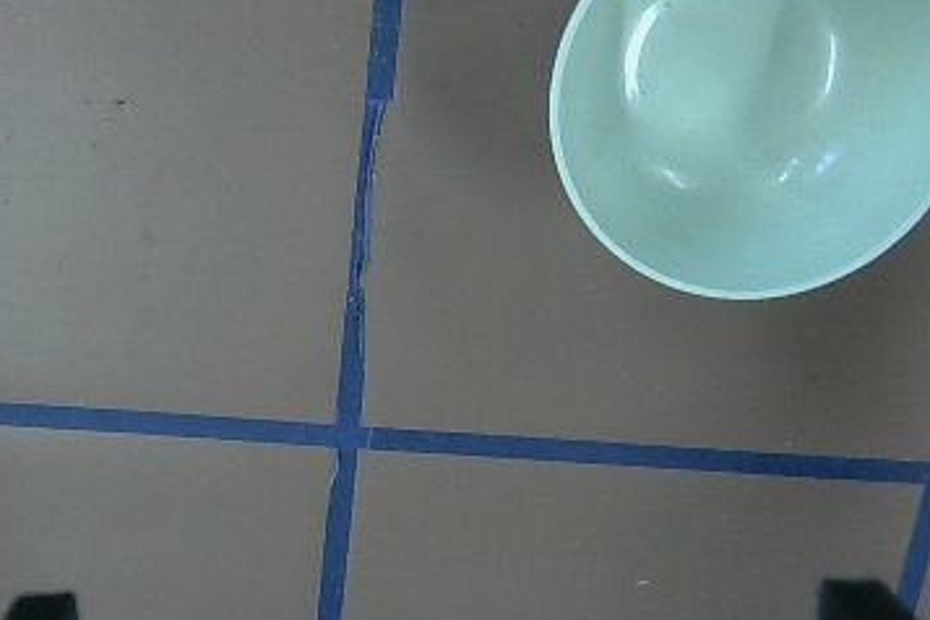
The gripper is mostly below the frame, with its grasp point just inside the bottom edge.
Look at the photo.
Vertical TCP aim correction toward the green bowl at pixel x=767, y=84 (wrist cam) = Up
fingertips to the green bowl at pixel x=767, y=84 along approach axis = 282mm
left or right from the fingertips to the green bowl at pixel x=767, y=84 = Right
